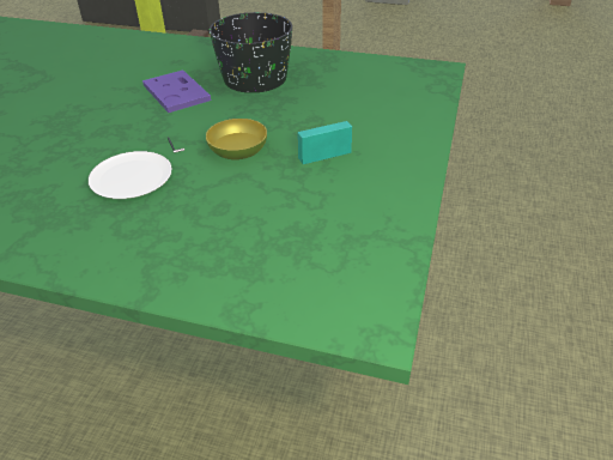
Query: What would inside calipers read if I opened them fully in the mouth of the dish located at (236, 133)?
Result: about 0.10 metres
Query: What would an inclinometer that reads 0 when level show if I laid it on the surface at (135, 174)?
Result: about 0 degrees
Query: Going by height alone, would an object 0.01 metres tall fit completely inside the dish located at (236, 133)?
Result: yes
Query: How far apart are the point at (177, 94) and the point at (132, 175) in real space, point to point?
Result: about 0.27 metres
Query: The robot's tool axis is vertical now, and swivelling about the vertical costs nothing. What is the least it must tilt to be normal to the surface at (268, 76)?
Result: about 80 degrees
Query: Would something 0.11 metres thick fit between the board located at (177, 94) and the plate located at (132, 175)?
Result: yes
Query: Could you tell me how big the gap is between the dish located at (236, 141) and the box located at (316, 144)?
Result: about 0.06 metres
